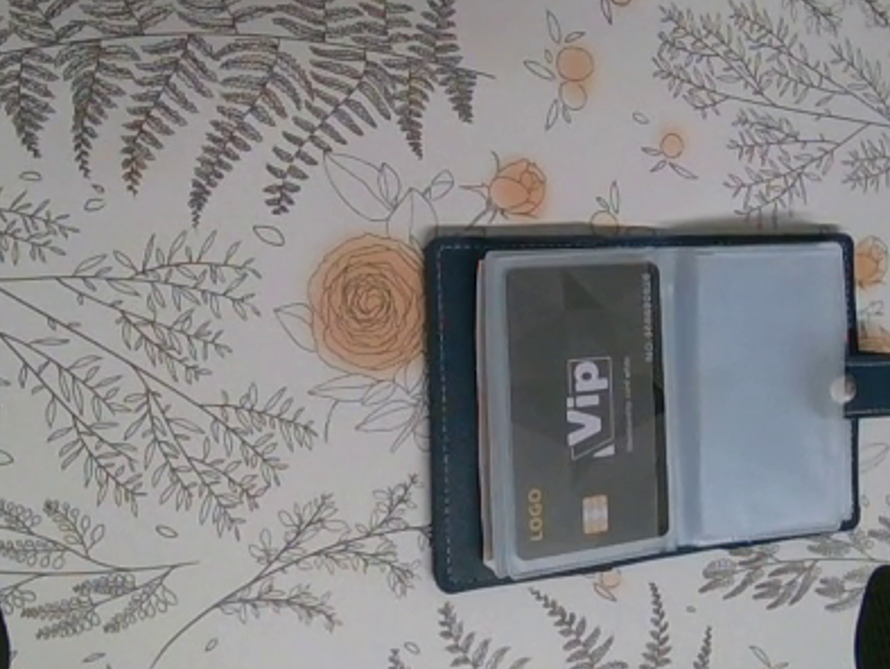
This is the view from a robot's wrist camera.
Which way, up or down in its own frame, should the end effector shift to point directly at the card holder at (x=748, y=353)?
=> down
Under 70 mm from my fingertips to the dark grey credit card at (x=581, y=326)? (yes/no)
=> no
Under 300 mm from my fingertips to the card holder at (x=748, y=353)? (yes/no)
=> yes
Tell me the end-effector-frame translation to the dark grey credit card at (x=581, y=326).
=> right: 48 mm; down: 54 mm; forward: 164 mm
